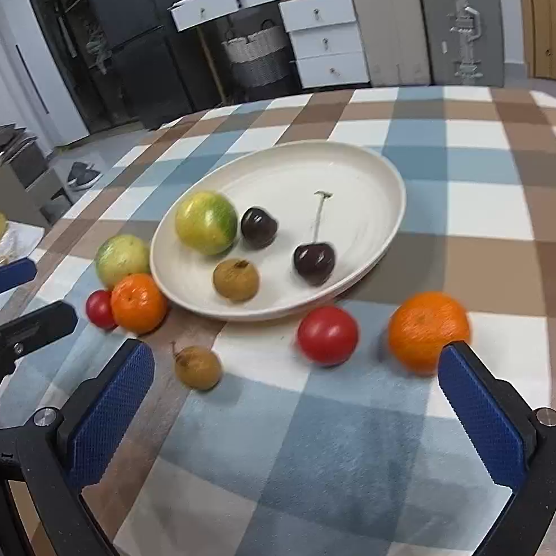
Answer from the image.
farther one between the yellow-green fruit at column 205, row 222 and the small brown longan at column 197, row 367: the yellow-green fruit
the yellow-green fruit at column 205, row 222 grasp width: 47 mm
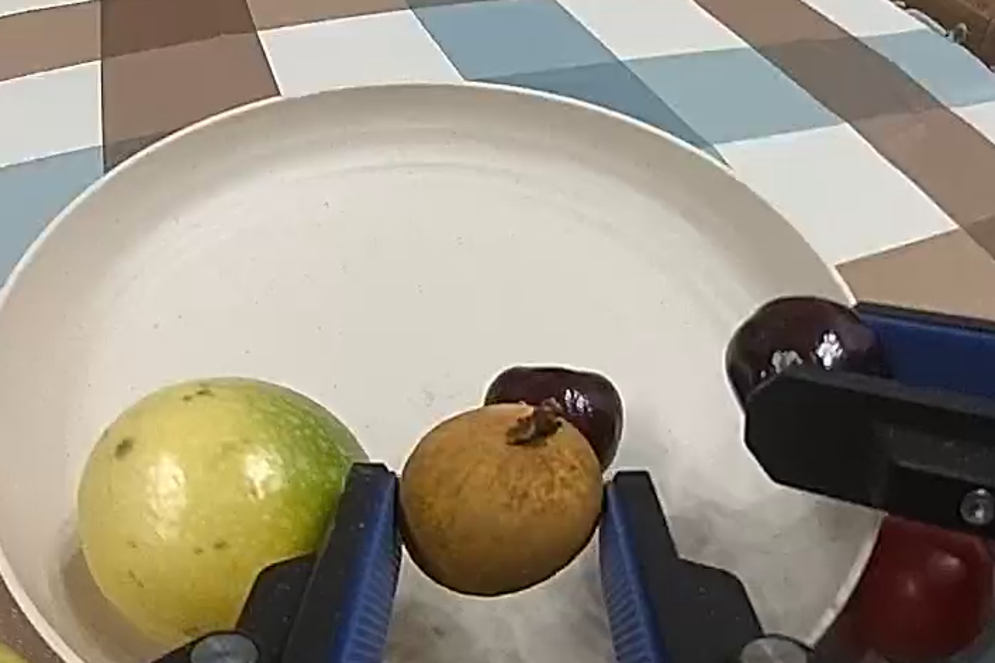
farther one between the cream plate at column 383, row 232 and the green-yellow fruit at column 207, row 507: the cream plate
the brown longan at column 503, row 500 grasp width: 28 mm
